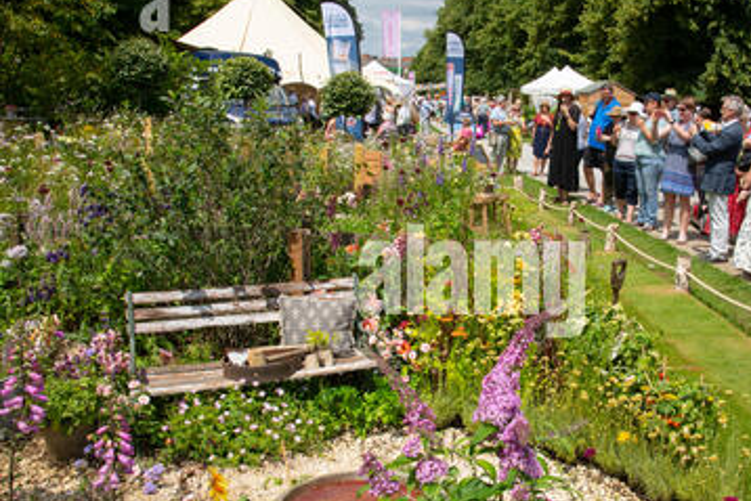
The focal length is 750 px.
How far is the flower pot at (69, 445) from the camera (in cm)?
425.4
